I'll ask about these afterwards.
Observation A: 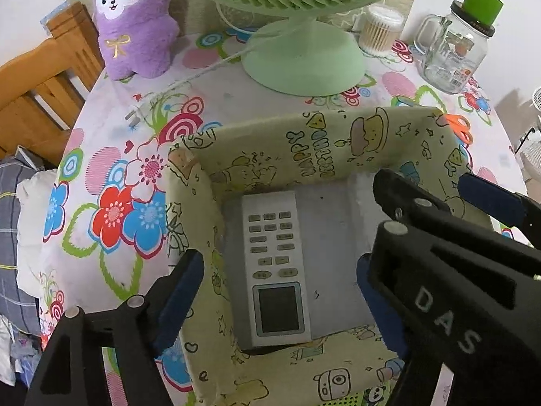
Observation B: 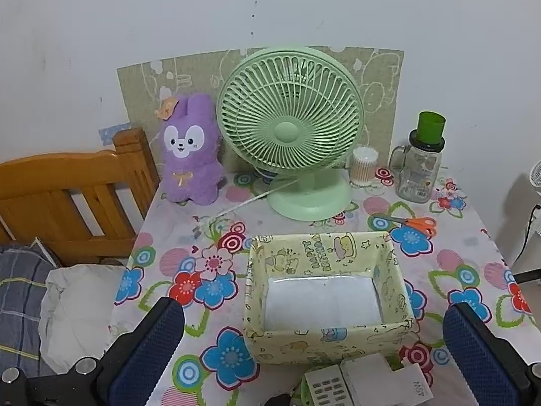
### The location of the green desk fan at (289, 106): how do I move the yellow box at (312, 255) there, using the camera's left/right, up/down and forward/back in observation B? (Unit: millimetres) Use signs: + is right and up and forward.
[-30, 202, -56]

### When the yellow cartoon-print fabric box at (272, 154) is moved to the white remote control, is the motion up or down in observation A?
down

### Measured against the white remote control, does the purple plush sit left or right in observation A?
left

